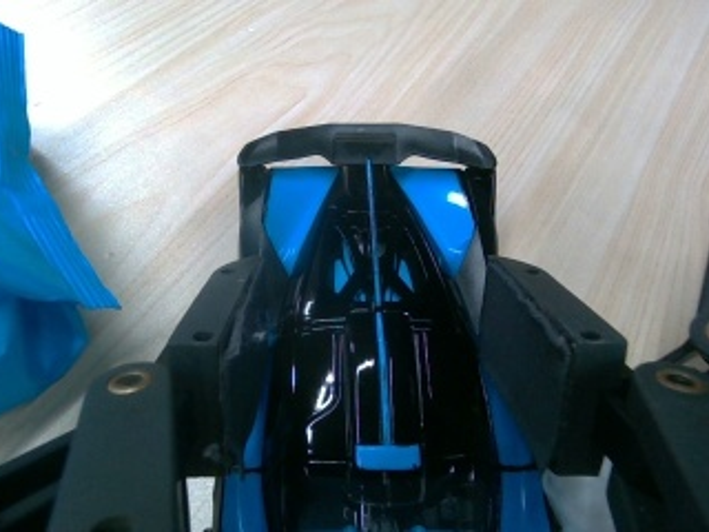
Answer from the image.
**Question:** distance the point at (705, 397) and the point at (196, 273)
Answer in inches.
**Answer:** 4.8

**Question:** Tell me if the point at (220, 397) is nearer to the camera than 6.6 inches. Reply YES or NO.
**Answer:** YES.

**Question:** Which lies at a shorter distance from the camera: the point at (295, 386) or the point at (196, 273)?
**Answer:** point at (295, 386)

